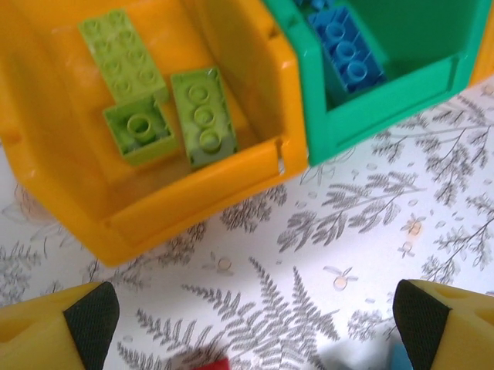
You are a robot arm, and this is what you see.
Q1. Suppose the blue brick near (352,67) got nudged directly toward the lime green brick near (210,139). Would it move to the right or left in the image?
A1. left

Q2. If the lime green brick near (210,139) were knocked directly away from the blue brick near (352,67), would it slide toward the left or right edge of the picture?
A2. left

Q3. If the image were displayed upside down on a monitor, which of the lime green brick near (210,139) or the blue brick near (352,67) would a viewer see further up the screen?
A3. the lime green brick

